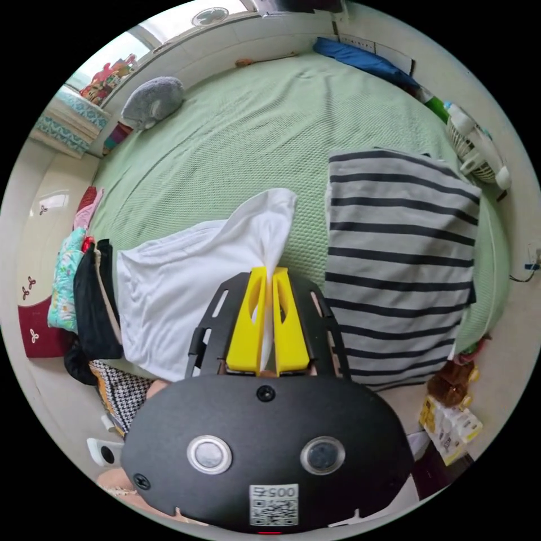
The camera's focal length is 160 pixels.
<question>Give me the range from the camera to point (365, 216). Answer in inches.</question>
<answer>6.7 in.</answer>
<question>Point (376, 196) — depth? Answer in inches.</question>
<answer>6.2 in.</answer>
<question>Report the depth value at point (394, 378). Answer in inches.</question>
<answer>6.7 in.</answer>
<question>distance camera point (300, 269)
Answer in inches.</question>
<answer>9.0 in.</answer>
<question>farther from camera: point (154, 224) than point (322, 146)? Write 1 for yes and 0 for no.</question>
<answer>1</answer>
